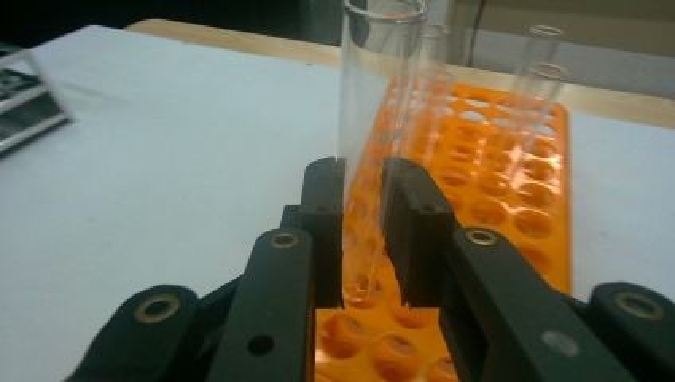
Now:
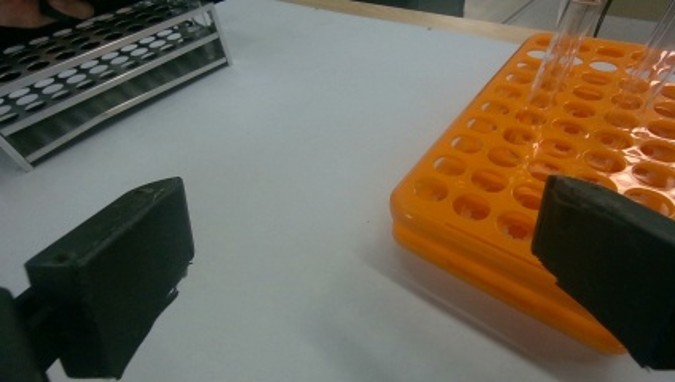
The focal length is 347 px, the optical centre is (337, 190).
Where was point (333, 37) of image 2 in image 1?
[204, 78]
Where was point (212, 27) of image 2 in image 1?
[37, 78]
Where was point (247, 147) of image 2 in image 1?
[85, 239]
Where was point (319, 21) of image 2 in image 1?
[189, 58]
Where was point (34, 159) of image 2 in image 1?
out of view
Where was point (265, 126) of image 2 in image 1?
[112, 206]
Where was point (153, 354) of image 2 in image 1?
out of view
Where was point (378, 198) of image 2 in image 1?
hidden
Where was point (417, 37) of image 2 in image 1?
[297, 75]
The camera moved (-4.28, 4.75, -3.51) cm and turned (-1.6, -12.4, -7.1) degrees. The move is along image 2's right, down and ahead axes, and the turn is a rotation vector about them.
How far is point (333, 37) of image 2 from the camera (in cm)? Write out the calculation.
In image 1: (204, 78)
Lens distortion: small
With the camera's turn undone = (204, 78) rotated by (1.6, 12.4, 7.1) degrees = (298, 63)
Disparity in x = 298 − 333 = -35 px
Pixels from centre = 298 − 337 = -39 px
Depth = (focal length × move right − pixels from centre × move ahead) ÷ disparity = (347 × (-4.28) − (-39) × (-3.51)) ÷ (-35) = (-1485.16 − 136.89) ÷ (-35) = -1622.05 ÷ (-35) = 46.3 cm
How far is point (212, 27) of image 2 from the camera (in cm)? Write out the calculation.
In image 1: (37, 78)
Lens distortion: small
With the camera's turn undone = (37, 78) rotated by (1.6, 12.4, 7.1) degrees = (160, 56)
Disparity in x = 160 − 212 = -52 px
Pixels from centre = 160 − 337 = -177 px
Depth = (focal length × move right − pixels from centre × move ahead) ÷ disparity = (347 × (-4.28) − (-177) × (-3.51)) ÷ (-52) = (-1485.16 − 621.27) ÷ (-52) = -2106.43 ÷ (-52) = 40.5 cm
